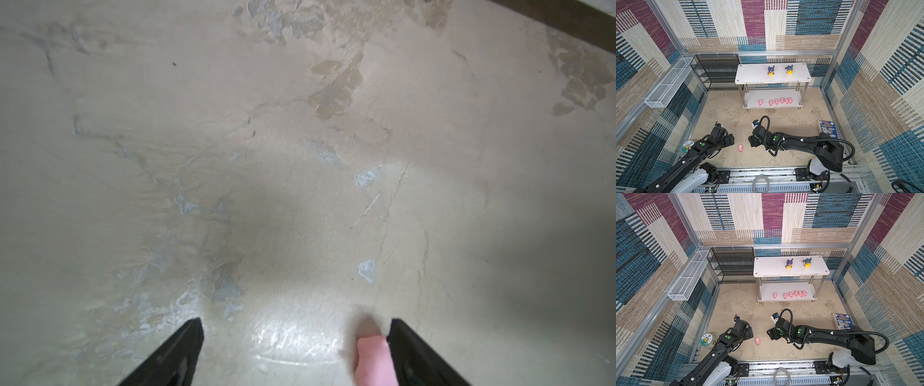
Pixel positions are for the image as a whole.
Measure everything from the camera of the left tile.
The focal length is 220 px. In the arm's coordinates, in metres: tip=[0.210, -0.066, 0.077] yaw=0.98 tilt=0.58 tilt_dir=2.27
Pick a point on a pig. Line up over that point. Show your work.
Pig: at (371, 361)
Where the gripper would land: (277, 269)
Offset right in the image ≈ 0.060 m
Offset up in the image ≈ -0.054 m
Image right, in the arm's axes = (cos(yaw), sin(yaw)) = (cos(0.98), sin(0.98)) = (0.557, 0.830)
Image up, in the arm's axes = (-sin(yaw), cos(yaw)) = (-0.830, 0.557)
Move = offset right × image right + offset up × image up = 0.060 × (0.557, 0.830) + (-0.054) × (-0.830, 0.557) = (0.078, 0.020) m
Target = tip + move = (0.210, -0.066) + (0.078, 0.020) = (0.288, -0.046) m
Length of the move = √(0.078² + 0.020²) = 0.081 m
Lined up already (within 0.02 m)? 0.081 ≥ 0.02, so no
